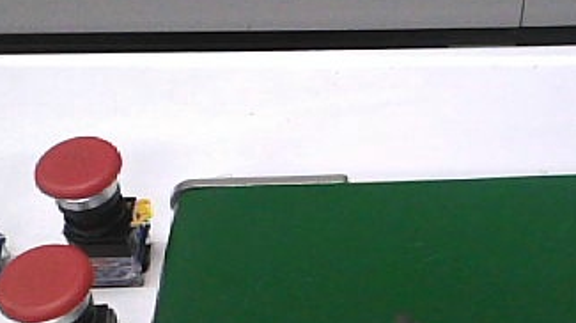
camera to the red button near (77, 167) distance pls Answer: That's 39.1 cm.
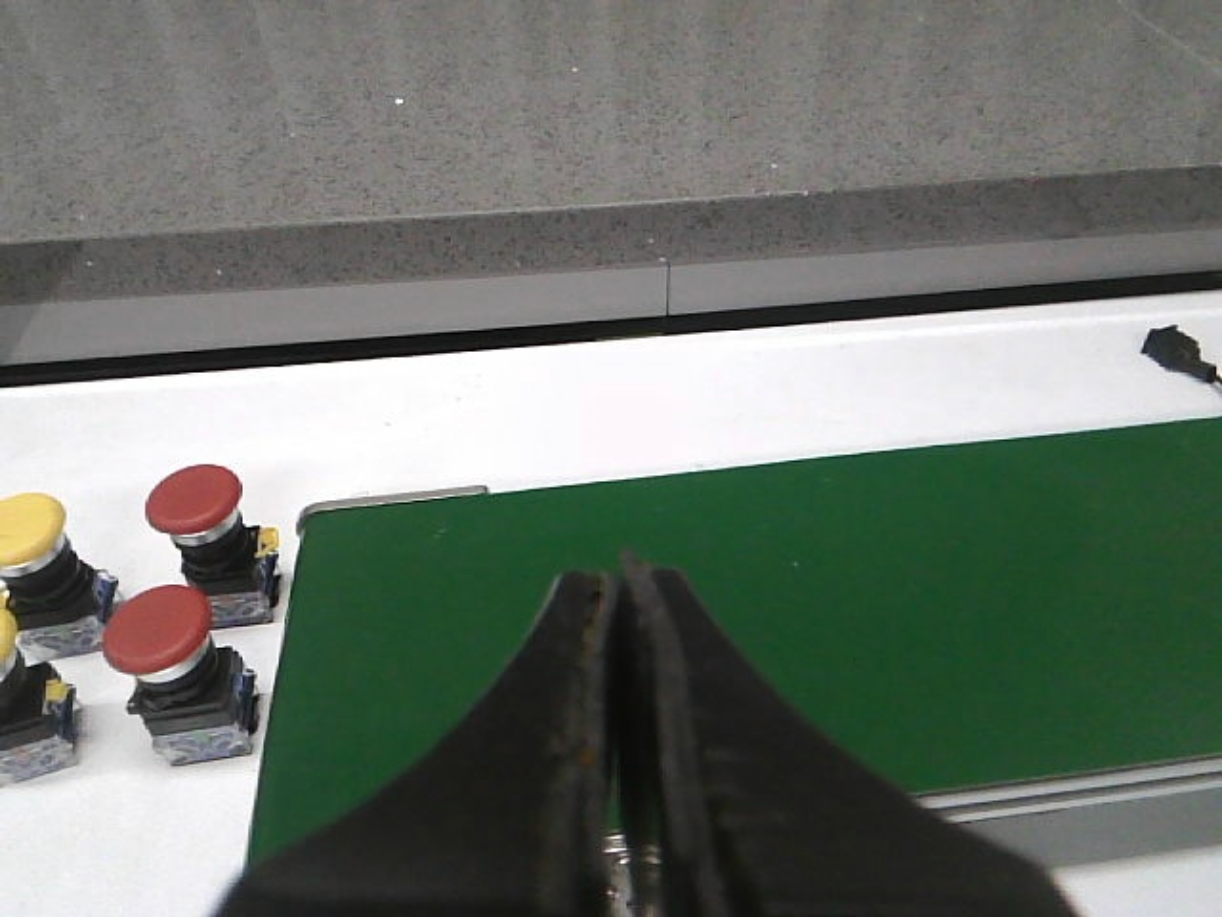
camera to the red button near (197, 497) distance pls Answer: That's 39.1 cm.
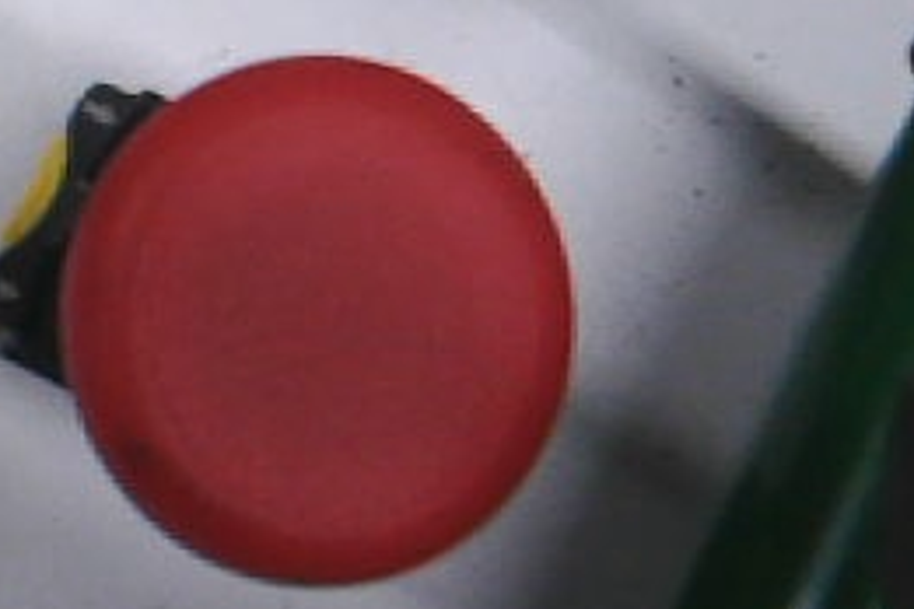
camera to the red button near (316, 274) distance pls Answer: That's 12.3 cm.
